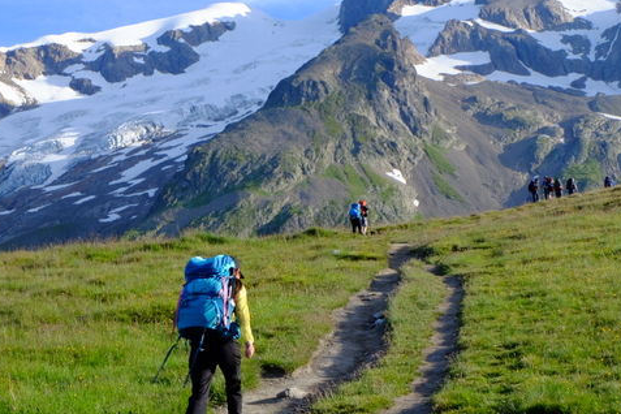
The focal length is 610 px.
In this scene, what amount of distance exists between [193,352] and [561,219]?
3101cm

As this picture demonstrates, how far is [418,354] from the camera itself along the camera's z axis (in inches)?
618

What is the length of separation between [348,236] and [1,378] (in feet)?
105

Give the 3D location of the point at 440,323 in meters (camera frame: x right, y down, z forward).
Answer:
(4.08, 3.65, 19.10)

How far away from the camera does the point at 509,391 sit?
11.6 metres

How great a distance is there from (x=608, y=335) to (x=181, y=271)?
19.5 metres

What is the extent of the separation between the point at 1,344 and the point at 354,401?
995 centimetres

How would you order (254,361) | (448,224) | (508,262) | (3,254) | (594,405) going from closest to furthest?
(594,405) < (254,361) < (508,262) < (3,254) < (448,224)

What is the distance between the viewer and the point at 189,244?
38232 mm

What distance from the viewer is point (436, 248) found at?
34064 millimetres

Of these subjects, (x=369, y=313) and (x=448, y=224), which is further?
(x=448, y=224)

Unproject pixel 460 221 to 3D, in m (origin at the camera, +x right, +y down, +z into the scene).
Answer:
(12.89, 1.31, 51.97)

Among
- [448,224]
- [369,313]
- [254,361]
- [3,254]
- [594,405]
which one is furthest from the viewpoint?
[448,224]

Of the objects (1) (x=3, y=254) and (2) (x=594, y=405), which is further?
(1) (x=3, y=254)

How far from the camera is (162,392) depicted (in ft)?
43.1

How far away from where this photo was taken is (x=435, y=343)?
1693cm

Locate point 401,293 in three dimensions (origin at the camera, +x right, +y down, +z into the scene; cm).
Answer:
(345, 327, 2310)

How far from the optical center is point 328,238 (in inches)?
1669

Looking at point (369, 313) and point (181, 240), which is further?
point (181, 240)

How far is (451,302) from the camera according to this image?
21754 millimetres

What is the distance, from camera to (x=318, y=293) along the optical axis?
2442 cm

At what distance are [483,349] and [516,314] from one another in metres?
3.39

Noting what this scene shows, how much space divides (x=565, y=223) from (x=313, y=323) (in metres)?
21.2
